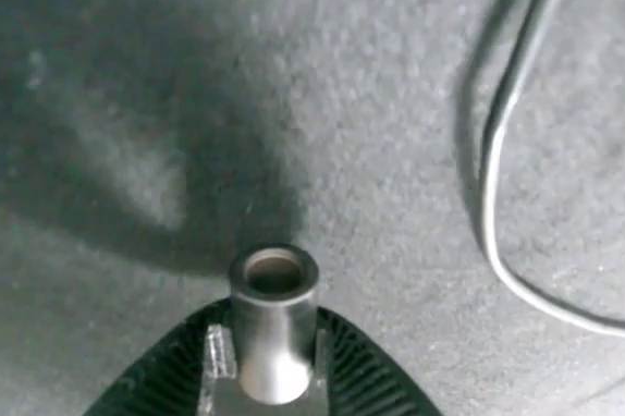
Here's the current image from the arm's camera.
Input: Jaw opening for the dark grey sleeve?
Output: 2.0 cm.
